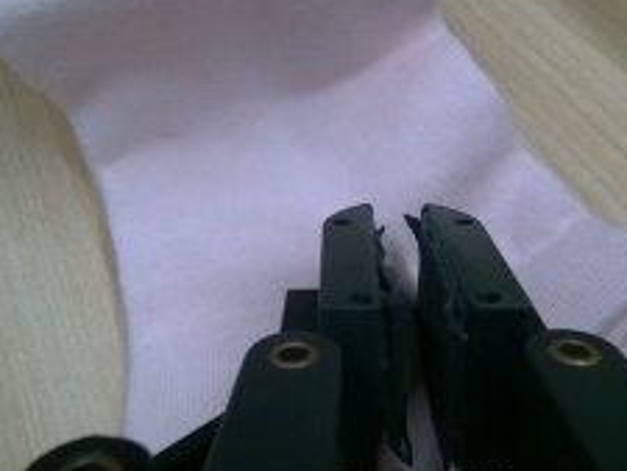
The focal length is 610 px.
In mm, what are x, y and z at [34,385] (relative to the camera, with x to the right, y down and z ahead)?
(-49, 26, 109)

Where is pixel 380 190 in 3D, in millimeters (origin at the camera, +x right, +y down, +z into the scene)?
(12, -8, 106)

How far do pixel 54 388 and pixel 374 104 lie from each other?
3.05 inches

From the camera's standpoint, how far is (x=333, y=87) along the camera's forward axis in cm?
11.7

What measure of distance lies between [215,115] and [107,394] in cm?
5.4

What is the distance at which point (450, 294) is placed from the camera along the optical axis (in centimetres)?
7.5

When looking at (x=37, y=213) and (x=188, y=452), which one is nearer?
(x=188, y=452)

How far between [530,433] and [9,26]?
0.100 meters

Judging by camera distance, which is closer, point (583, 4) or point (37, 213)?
point (37, 213)

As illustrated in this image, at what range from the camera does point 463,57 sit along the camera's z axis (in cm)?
11.9

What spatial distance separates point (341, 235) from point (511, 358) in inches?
1.12

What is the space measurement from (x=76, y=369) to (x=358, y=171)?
0.062 m

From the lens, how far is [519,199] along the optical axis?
0.107m

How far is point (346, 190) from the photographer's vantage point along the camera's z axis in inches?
4.24

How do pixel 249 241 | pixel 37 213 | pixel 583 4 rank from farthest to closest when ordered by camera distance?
1. pixel 583 4
2. pixel 37 213
3. pixel 249 241

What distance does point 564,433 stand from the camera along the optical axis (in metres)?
0.056

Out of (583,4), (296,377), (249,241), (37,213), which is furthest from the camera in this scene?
(583,4)

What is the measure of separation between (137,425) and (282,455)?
0.170 feet

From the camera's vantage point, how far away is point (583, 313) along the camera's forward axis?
0.304ft

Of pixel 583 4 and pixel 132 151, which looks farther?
pixel 583 4

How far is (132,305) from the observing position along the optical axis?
0.114 metres

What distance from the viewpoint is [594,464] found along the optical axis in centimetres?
5.1

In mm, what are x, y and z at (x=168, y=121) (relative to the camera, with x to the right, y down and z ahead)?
(-27, -21, 114)
